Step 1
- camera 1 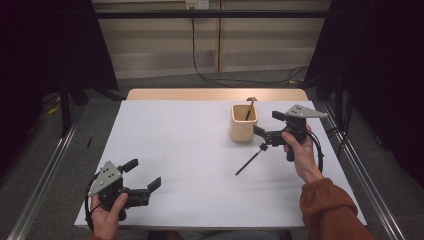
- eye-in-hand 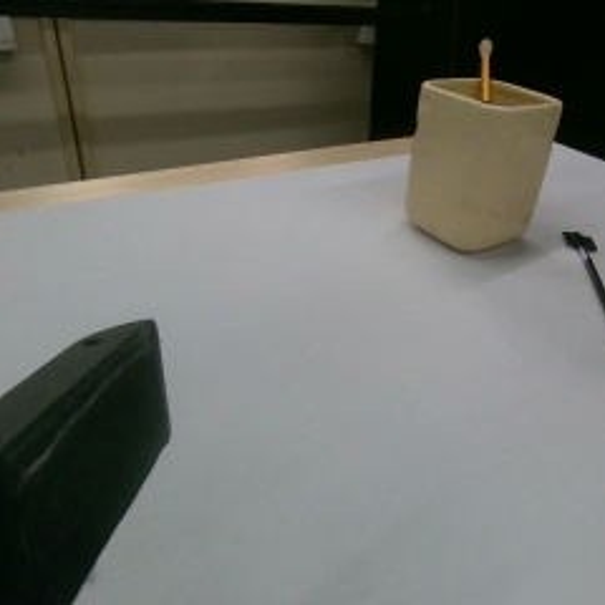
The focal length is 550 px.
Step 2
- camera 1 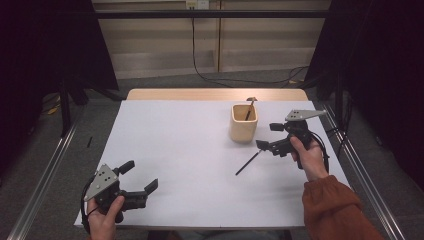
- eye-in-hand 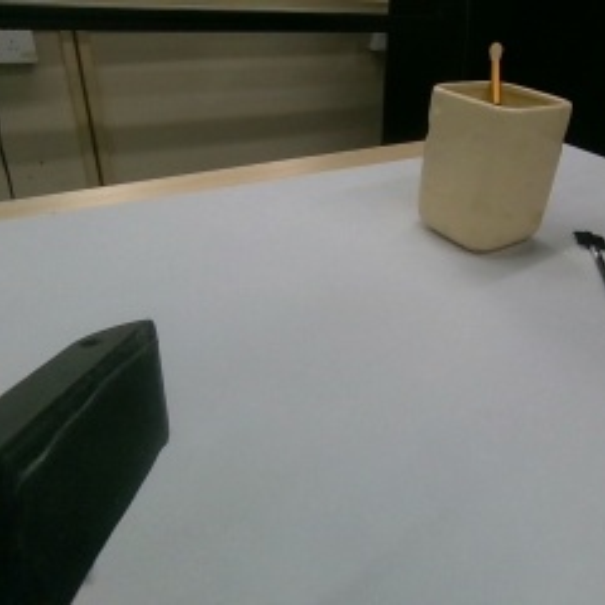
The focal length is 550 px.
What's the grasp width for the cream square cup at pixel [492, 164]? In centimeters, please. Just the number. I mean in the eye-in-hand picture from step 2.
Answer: 9.9
